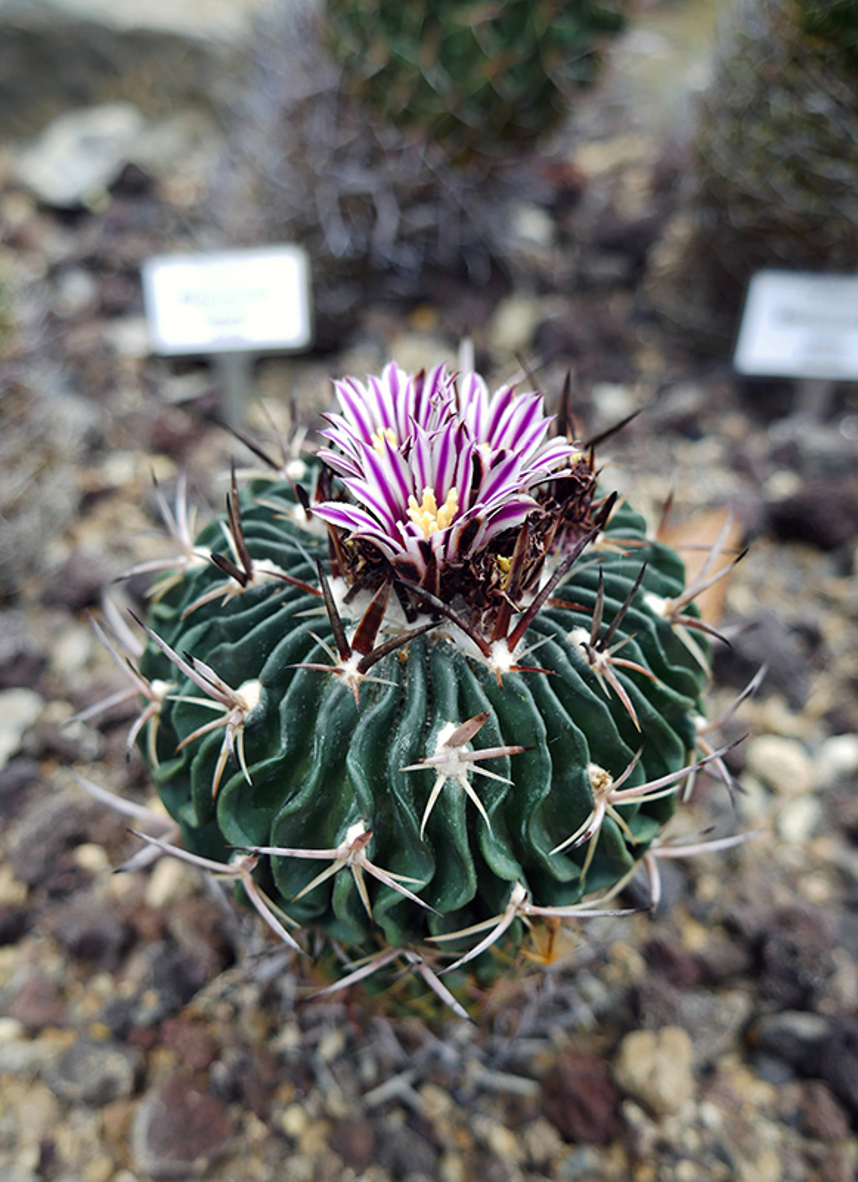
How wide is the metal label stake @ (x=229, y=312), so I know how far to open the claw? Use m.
That'd be about 0.06 m.
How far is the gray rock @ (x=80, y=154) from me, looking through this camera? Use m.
About 0.65 m.
